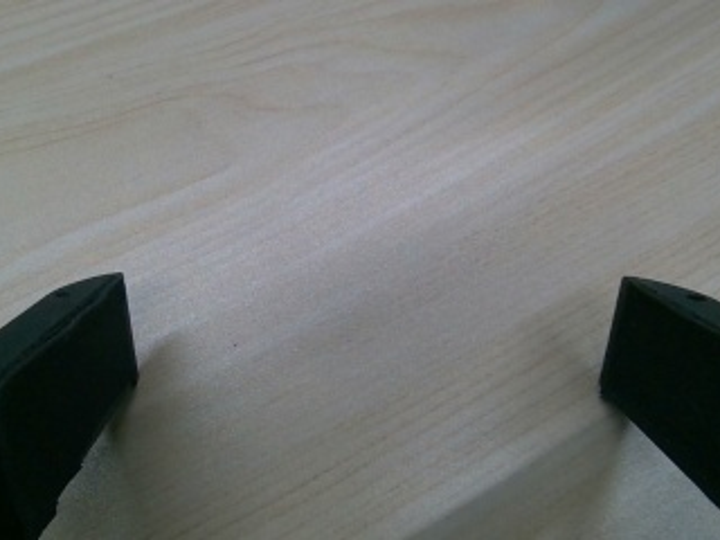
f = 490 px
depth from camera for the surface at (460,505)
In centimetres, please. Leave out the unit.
9.0

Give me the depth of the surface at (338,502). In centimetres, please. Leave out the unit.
8.9

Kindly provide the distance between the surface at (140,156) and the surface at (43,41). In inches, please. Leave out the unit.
2.2

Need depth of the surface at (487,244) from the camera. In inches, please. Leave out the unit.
4.5

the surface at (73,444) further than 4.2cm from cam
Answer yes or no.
yes

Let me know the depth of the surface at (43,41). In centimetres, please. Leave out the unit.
13.4

